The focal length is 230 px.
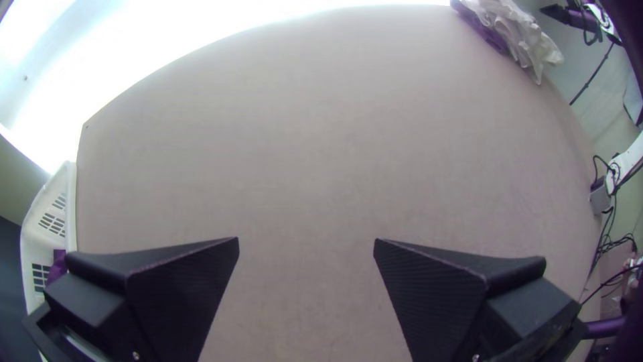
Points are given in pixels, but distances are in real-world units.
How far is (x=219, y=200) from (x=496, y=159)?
352 mm

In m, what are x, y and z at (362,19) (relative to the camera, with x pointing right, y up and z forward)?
(0.112, 0.323, 0.356)

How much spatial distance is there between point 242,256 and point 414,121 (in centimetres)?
24.8

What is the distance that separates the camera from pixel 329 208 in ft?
0.721

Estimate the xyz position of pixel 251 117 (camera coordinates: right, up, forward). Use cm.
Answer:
(-6.5, 8.2, 26.5)

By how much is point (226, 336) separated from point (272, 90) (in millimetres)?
288

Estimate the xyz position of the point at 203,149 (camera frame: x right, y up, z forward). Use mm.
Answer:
(-119, 42, 252)

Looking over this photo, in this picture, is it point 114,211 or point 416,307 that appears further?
point 114,211

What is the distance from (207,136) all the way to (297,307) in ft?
0.702

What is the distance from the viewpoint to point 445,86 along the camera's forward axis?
282 mm

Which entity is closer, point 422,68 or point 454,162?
point 454,162

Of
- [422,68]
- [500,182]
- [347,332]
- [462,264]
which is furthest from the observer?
[422,68]

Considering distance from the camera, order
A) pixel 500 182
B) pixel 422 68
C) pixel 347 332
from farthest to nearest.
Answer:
pixel 422 68
pixel 500 182
pixel 347 332

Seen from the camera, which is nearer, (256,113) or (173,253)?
(173,253)

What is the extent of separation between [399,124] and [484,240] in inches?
6.74

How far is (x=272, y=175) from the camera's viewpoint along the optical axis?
235 millimetres

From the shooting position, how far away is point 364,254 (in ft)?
0.661

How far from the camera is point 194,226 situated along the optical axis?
21.7 centimetres

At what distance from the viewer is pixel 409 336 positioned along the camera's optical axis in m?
0.071

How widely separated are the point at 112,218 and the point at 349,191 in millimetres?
298

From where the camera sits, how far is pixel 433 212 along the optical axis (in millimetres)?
213

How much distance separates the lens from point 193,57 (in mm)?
330

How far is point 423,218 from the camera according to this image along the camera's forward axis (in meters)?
0.211
